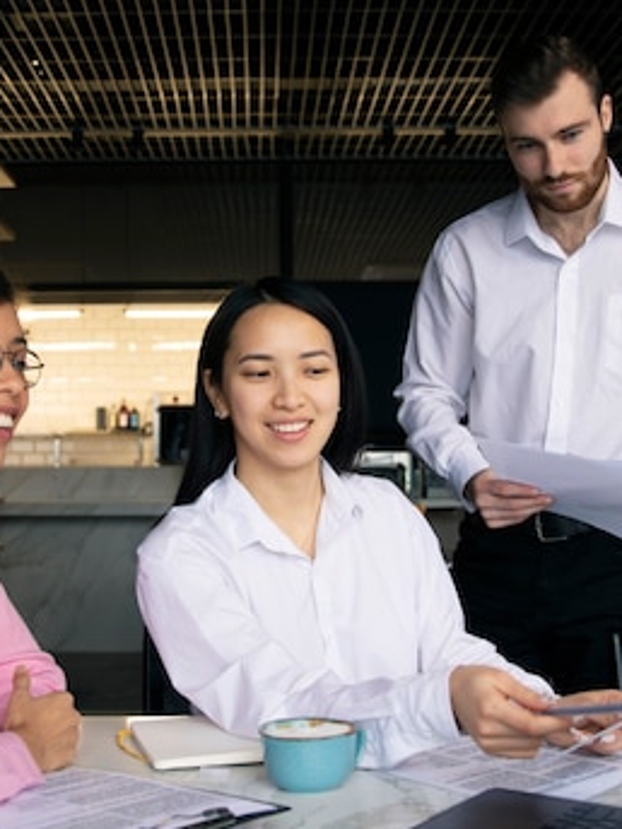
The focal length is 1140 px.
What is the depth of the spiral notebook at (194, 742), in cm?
133.5
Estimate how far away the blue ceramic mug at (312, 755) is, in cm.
114.2
